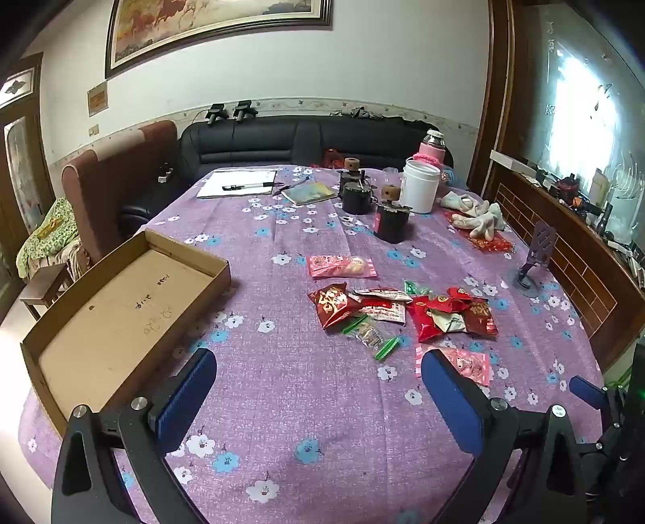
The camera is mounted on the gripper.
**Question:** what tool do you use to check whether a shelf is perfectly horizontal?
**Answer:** a spirit level

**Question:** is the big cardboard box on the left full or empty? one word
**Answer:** empty

**Question:** The spot at pixel <488, 163> — depth?
**Answer:** 127 cm

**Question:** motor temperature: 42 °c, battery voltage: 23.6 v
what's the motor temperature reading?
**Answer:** 42 °c

**Question:** what depth is the tablecloth located at <281, 403> at
**Answer:** 21 cm

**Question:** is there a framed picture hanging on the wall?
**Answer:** yes, there is

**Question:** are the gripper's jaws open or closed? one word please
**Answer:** open

